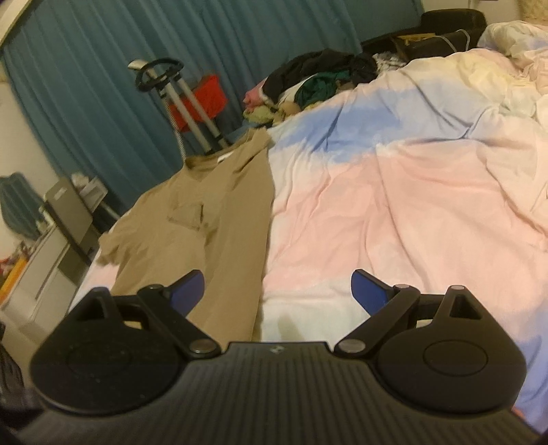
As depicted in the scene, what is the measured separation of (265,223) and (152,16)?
5.276 feet

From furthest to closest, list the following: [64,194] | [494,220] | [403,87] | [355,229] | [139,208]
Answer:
[64,194]
[139,208]
[403,87]
[355,229]
[494,220]

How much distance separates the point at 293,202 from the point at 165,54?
1.500 metres

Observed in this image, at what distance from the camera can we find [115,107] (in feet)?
4.592

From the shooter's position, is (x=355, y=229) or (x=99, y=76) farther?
(x=99, y=76)

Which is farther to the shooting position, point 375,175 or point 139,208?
point 139,208

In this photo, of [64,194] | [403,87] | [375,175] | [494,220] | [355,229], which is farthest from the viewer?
[64,194]

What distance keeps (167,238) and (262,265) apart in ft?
0.806

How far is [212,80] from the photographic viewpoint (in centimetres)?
111.3

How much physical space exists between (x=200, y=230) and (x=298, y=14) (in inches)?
60.90

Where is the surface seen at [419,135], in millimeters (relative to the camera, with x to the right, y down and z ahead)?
(232, -128, 356)

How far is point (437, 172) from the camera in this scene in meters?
0.285

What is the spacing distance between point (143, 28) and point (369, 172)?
5.505 feet

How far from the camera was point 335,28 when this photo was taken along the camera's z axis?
130.5 cm

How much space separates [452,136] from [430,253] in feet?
0.761

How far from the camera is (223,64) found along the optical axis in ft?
4.551

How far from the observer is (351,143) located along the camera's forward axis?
426 mm

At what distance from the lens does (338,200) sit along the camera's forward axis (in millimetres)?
340

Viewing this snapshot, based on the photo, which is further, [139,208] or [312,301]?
[139,208]

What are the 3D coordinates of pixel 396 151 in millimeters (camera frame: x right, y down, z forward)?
(182, -96, 353)

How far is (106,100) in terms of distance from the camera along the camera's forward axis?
1.352m

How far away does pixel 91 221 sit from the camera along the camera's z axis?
1.293m

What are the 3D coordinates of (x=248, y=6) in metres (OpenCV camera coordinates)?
(-0.180, -1.283, 1.174)
